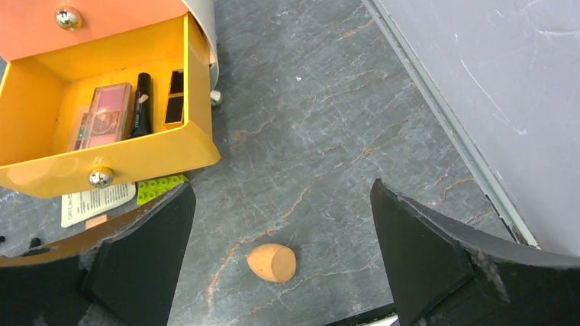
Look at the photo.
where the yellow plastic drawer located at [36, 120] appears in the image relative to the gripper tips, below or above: above
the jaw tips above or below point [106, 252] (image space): above
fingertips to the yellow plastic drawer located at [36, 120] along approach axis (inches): 7.4
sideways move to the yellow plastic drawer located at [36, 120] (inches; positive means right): -11.4
